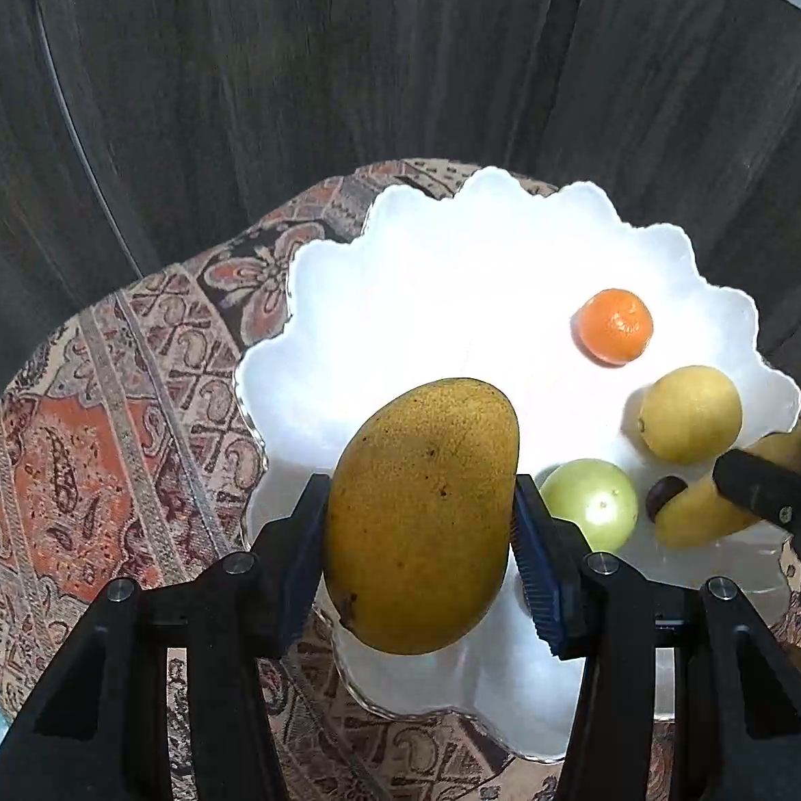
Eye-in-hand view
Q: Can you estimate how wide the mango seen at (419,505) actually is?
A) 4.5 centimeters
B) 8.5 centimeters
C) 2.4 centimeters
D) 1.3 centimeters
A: A)
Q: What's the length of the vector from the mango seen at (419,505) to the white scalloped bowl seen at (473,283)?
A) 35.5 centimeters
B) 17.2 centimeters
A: B)
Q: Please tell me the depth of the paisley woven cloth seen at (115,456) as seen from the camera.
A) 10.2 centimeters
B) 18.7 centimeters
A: B)
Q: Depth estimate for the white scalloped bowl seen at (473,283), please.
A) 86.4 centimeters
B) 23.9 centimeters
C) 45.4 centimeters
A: B)
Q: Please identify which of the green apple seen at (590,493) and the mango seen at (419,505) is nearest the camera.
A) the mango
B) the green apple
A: A)
